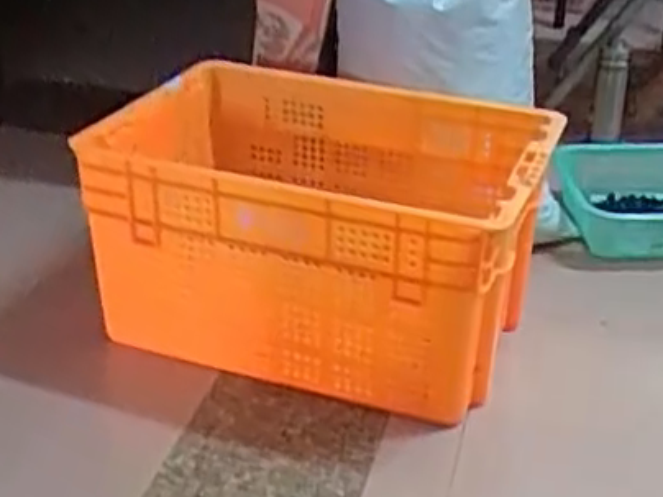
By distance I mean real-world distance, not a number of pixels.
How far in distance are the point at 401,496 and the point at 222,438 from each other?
27.9 cm

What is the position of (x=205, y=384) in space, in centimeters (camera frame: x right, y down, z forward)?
(-20.0, 21.7, 157.0)

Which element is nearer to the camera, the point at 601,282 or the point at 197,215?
the point at 197,215

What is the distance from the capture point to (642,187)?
1892mm

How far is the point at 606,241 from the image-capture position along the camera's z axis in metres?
1.799

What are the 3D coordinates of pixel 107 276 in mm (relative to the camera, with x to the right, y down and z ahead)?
(-316, 39, 1394)

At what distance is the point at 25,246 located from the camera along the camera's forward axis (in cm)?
180.8

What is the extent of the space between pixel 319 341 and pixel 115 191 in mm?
337

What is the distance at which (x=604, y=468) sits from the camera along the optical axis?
180.6 cm

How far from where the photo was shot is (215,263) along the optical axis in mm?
1313

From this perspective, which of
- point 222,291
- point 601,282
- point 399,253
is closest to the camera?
point 399,253

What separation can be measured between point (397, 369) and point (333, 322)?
0.107m

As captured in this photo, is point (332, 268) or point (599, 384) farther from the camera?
point (599, 384)

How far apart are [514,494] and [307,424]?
2.216ft

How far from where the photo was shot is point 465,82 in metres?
1.600

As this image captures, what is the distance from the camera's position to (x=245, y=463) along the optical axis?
123.4 cm

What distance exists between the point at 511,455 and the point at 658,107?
97.7 cm

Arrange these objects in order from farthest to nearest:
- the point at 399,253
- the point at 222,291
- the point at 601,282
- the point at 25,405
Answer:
the point at 601,282, the point at 25,405, the point at 222,291, the point at 399,253

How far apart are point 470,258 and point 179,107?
0.634 m

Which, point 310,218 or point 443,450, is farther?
point 443,450

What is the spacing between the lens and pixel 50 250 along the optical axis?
1.785 meters

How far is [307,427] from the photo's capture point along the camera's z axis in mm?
1332

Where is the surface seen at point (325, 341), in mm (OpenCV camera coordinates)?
(-8, 126, 1318)
